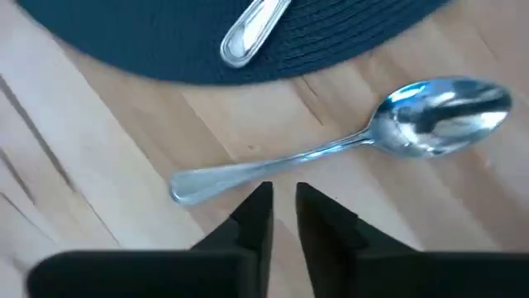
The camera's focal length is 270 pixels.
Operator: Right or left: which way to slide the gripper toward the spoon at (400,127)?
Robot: For the spoon at (400,127), it's right.
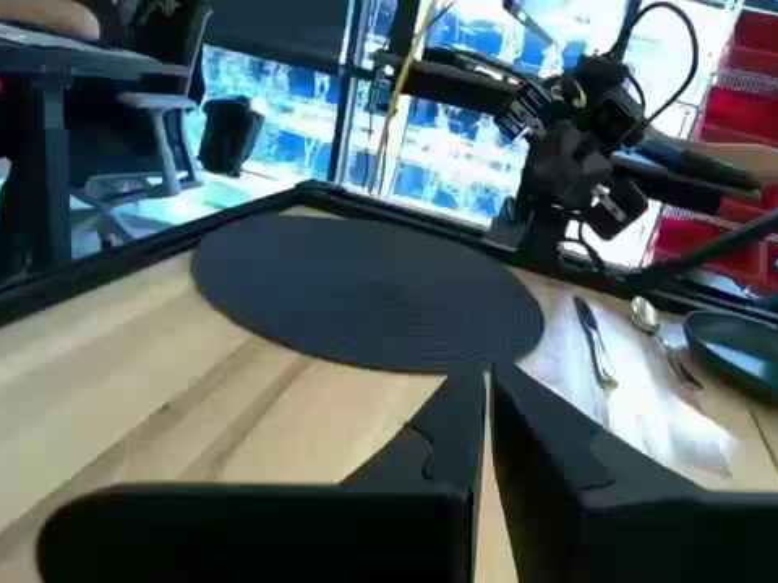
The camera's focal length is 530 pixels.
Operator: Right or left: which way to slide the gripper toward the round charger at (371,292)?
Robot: For the round charger at (371,292), it's left.
